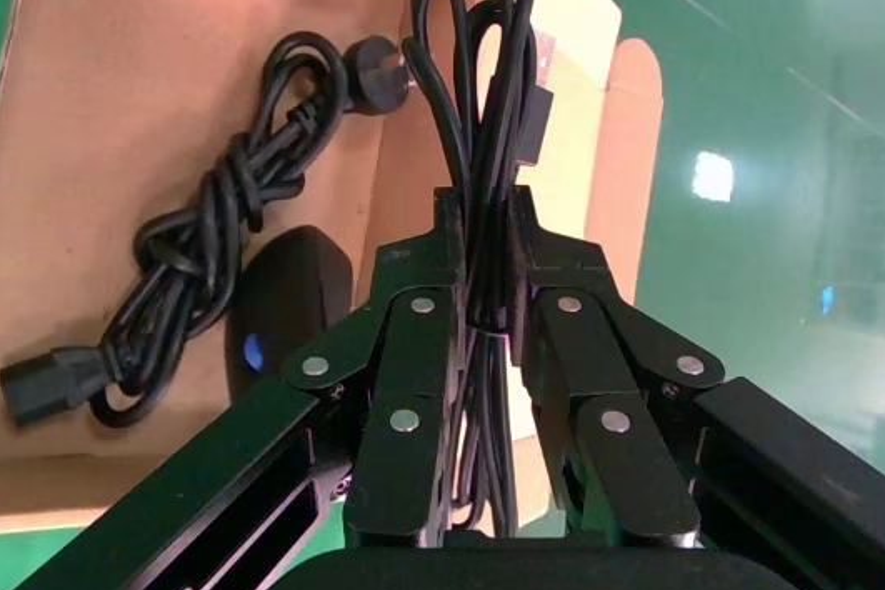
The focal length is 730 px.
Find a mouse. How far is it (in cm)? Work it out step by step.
Pixel: (292, 300)
Opposite edges: (225, 350), (341, 249)
Span in pixels = √((341 - 225)² + (350 - 249)²) = 154 px
Actual span ≈ 6.5 cm
Distance from the camera = focal length · actual span / span in pixels = 730 · 6.5 / 154 = 30.8 cm
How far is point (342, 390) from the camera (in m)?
0.100
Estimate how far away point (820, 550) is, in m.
0.081
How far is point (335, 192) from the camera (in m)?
0.348
